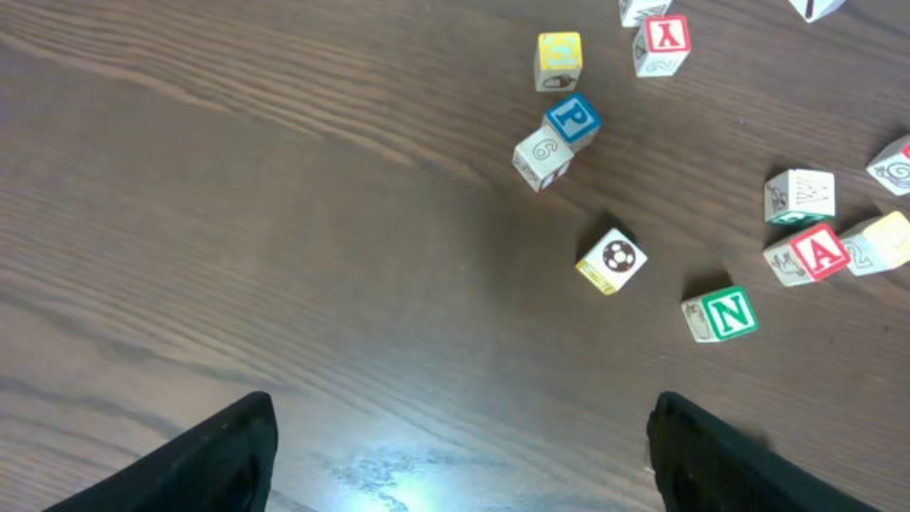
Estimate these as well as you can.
Q1. Which side of the blue-lettered cube near x=573, y=118 is the inner side, facing the green-lettered cube near x=718, y=313, in the image, left or right?
Options: left | right
A1. right

Q2. In normalised coordinates running from -1 at the left edge to +1 at the right edge, is the green-lettered cube near x=718, y=313's horizontal coordinate negative or positive?
Options: negative | positive
A2. positive

